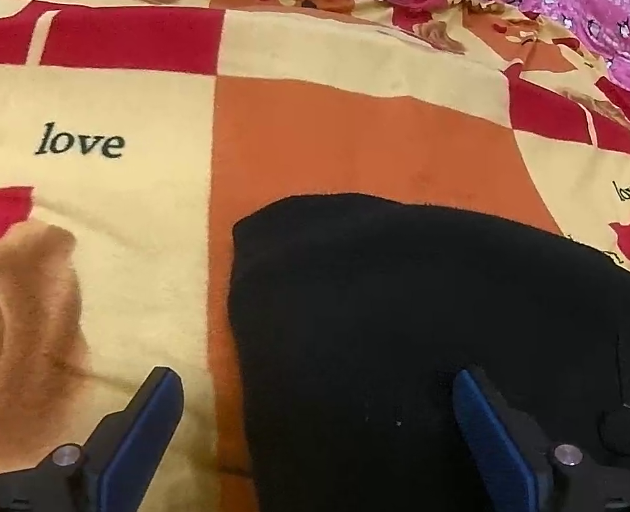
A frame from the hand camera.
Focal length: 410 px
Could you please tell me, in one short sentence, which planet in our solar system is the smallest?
Mercury is the smallest planet in our solar system.
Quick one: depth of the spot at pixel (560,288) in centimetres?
14.5
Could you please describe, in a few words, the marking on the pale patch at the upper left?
The word "love" in dark lettering
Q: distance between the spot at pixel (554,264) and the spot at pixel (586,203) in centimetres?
21.8
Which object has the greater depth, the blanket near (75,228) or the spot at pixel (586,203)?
spot at pixel (586,203)
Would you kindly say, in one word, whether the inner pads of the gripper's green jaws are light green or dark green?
Blue
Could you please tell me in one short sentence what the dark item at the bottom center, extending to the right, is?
It is a piece of black cloth, possibly a garment.
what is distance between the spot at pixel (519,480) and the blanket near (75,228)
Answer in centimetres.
19.2
